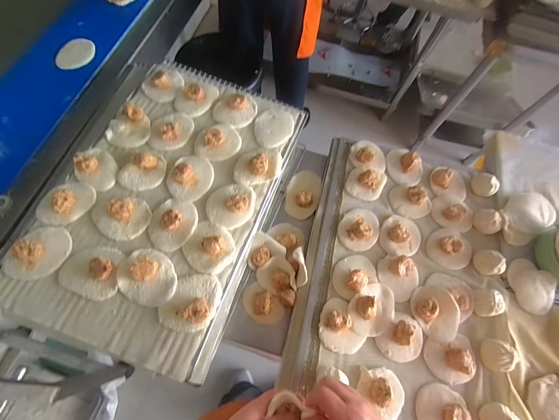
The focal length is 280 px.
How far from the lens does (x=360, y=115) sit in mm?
1831

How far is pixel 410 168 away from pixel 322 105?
1.313m

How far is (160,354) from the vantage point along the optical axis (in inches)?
18.72

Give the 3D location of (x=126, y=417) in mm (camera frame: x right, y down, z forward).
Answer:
(-607, 822, 1118)

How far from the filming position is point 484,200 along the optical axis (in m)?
0.680

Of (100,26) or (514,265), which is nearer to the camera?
(514,265)

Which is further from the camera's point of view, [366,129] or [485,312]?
[366,129]

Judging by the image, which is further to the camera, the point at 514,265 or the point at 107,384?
the point at 107,384

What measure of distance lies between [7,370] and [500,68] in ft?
9.327

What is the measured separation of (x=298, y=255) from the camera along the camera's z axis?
59.5cm

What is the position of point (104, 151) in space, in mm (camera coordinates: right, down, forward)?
(-363, -121, 586)

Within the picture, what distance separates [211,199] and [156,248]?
0.139 meters

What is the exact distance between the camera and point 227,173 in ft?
1.973

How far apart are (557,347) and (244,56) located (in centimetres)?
118.7

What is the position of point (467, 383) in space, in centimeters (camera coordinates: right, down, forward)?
(34.8, 32.0, 52.1)

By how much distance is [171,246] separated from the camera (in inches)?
20.95

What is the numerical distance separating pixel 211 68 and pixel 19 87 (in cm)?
58.9

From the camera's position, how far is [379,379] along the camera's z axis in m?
0.491

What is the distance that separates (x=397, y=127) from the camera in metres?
1.695

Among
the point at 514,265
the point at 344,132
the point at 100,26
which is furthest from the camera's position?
the point at 344,132

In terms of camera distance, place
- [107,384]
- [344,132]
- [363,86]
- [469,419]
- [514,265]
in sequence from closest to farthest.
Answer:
[469,419], [514,265], [107,384], [363,86], [344,132]

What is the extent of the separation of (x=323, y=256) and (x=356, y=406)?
0.295 metres

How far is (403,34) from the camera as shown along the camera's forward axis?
1840 millimetres
